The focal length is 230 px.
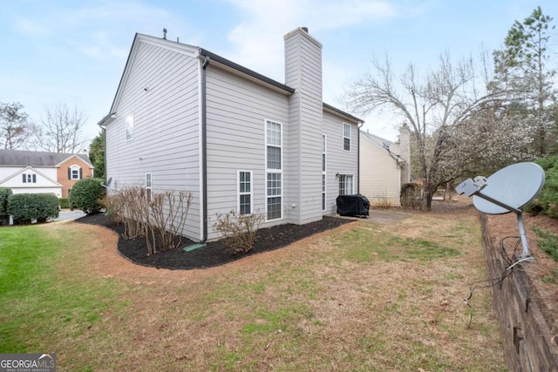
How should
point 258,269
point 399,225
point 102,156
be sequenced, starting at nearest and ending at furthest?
1. point 258,269
2. point 399,225
3. point 102,156

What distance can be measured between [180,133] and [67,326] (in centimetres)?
524

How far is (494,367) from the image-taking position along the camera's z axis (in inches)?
86.6

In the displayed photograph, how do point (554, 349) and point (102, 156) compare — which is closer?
point (554, 349)

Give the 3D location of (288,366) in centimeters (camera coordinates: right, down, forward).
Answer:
(9, 176, 225)

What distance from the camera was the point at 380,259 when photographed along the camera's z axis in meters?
5.29

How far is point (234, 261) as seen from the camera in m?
5.20

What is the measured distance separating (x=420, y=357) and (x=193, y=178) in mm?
5927

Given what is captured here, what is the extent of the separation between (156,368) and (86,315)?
69.5 inches

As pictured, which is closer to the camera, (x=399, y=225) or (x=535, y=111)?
(x=399, y=225)

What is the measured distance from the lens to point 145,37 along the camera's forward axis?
857cm

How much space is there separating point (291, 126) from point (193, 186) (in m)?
4.17

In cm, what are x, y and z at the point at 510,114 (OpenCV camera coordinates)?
(1229, -379, 1227)

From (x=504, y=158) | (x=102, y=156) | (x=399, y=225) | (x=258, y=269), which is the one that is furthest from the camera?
(x=102, y=156)

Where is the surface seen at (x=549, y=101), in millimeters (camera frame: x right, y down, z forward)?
(15164, -4737, 12945)

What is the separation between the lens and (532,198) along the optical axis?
2262 millimetres

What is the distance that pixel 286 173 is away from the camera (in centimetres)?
859

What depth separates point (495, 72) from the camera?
572 inches

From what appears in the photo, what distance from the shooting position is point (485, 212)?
9.41 feet

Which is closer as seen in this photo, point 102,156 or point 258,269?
point 258,269

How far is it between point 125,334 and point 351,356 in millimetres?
2643

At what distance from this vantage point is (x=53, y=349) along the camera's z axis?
2.56 meters

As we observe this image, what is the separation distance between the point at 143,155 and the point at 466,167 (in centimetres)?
1637
